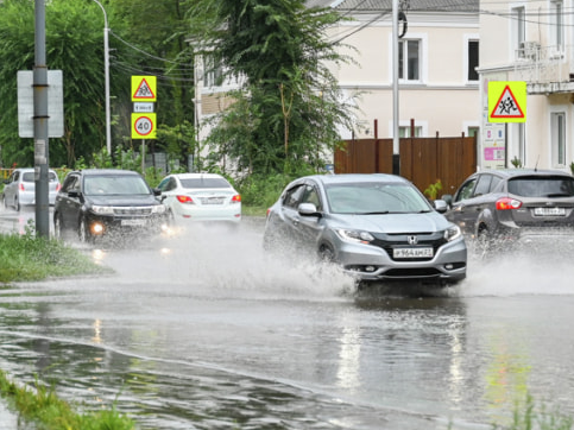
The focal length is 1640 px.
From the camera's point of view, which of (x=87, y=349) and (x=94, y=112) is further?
(x=94, y=112)

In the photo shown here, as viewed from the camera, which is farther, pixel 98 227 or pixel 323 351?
pixel 98 227

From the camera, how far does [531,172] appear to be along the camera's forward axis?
90.7ft

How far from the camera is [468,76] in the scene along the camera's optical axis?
64.2 m

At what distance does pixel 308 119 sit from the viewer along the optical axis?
172ft

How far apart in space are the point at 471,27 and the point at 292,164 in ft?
52.8

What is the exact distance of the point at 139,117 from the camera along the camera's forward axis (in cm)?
4858

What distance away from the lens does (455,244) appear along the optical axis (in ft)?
71.1

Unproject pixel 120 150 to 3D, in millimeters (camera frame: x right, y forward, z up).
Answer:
(-6246, 62914, 2447)

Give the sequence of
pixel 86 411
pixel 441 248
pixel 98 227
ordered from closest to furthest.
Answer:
1. pixel 86 411
2. pixel 441 248
3. pixel 98 227

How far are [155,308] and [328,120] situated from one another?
3266cm

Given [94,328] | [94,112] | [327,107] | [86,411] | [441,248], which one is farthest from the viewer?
[94,112]

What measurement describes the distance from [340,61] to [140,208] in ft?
70.9

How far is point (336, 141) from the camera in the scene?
52526mm

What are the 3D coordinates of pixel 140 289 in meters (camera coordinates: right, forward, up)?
(-2.07, 23.72, -1.06)

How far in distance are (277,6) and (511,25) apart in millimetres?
8246

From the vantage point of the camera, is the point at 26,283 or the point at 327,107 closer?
the point at 26,283

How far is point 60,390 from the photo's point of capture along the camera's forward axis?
12858mm

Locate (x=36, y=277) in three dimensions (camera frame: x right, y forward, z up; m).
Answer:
(-3.79, 25.44, -0.95)

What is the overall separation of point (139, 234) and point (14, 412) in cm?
2215

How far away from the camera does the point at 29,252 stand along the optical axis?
27.3 metres

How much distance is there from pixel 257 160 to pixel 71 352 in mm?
36510

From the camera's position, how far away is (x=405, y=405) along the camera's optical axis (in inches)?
463
